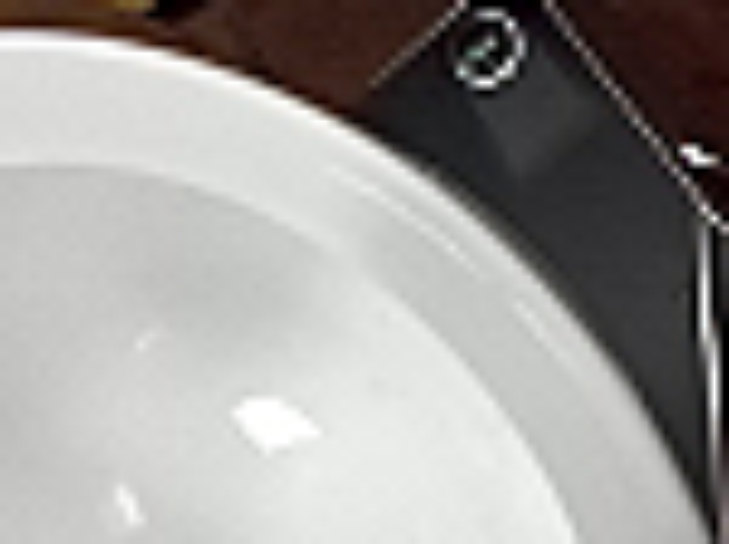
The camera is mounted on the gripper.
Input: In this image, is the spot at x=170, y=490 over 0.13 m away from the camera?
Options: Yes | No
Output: Yes
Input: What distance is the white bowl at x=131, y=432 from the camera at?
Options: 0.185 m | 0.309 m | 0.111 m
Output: 0.185 m
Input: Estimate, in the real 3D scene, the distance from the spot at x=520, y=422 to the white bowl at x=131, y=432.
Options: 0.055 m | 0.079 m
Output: 0.079 m
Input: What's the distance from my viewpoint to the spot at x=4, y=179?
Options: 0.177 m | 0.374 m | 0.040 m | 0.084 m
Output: 0.177 m
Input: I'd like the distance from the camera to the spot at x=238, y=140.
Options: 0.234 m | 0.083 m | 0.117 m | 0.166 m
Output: 0.166 m
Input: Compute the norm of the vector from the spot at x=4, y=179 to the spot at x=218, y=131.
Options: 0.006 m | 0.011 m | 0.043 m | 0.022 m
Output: 0.043 m
